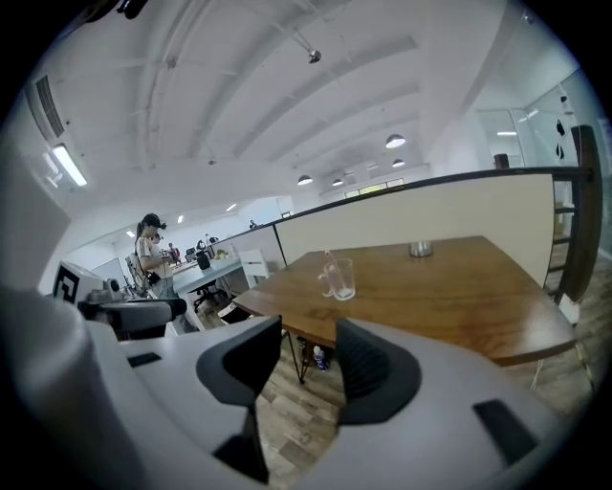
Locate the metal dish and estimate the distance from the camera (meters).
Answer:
(420, 250), 0.489 meters

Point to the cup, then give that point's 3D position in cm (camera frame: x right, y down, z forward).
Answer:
(343, 278), at (9.4, 8.9, 36.5)

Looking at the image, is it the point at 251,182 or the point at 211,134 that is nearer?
the point at 211,134

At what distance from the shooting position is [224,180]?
3712 millimetres

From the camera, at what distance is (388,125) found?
342.0 centimetres

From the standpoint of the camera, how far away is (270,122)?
292.7cm

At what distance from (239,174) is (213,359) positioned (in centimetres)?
503.0

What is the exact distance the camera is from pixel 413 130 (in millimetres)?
3415

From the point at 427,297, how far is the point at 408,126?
5.796 m

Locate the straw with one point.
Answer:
(330, 262)

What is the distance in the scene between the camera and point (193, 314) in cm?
101.8

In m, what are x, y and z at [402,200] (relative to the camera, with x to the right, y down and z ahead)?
(0.456, -0.215, 0.611)

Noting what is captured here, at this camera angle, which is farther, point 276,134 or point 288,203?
point 288,203

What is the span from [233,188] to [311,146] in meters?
2.851

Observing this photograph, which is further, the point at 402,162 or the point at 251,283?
the point at 402,162

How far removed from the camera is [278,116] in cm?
281.2

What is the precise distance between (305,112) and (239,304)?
427.4 centimetres

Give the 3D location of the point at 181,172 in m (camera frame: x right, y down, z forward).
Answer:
(-3.314, -1.886, 2.817)

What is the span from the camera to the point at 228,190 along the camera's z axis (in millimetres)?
3840

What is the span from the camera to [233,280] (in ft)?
7.061
